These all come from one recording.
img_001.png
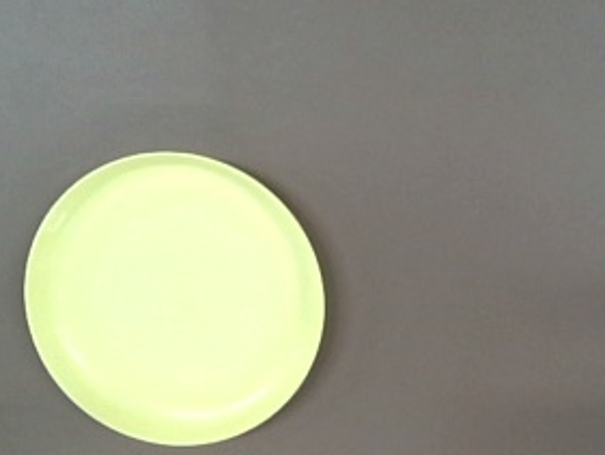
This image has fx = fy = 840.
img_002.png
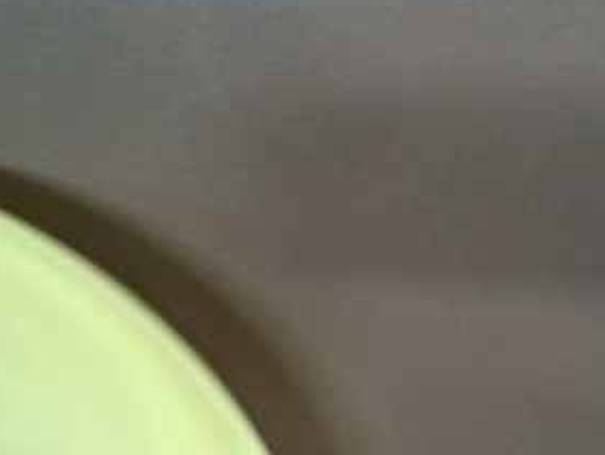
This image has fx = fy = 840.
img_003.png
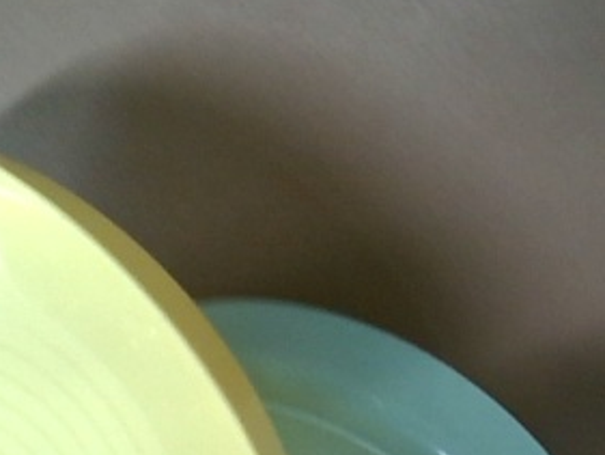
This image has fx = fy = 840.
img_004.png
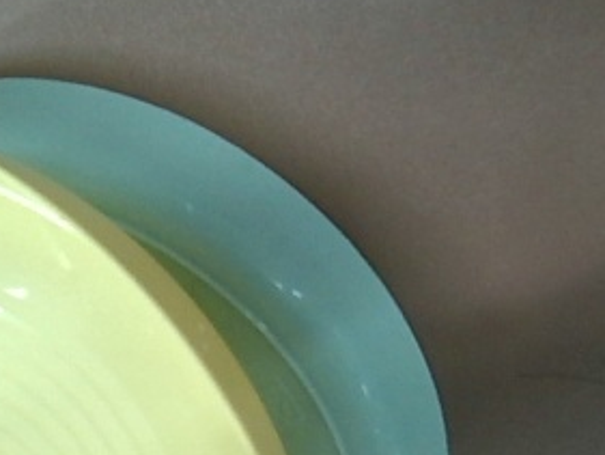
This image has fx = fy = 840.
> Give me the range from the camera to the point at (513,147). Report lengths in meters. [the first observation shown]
~0.507 m
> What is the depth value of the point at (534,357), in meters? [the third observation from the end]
~0.140 m
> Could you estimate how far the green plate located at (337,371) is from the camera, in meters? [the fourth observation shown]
~0.175 m
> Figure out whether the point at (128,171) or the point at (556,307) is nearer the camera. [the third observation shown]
The point at (556,307)
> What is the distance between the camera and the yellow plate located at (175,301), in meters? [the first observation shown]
~0.533 m
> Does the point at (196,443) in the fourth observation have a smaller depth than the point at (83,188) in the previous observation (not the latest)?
Yes
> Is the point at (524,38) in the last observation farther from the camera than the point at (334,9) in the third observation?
No
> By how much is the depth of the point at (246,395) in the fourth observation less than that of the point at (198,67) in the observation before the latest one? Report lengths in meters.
0.056 m
